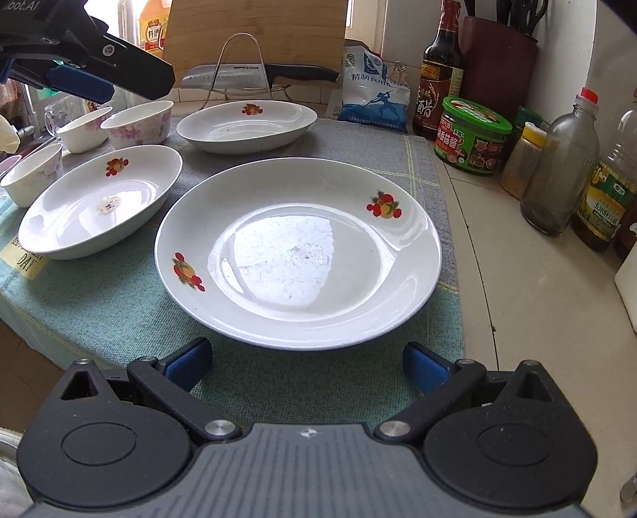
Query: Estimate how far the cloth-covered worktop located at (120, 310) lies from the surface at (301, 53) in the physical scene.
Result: ~0.475 m.
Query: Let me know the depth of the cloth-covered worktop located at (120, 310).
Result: ~0.167 m.
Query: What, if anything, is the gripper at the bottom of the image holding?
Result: Nothing
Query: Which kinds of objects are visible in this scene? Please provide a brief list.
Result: Plates, bowls, knife, bottles, tub, packet, cutting board, cloth
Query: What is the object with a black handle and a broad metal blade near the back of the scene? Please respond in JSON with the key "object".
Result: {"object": "knife"}
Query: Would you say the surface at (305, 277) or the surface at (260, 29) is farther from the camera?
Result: The surface at (260, 29).
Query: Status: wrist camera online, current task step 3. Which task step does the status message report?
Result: Step 3
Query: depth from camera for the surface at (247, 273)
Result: ~0.185 m.
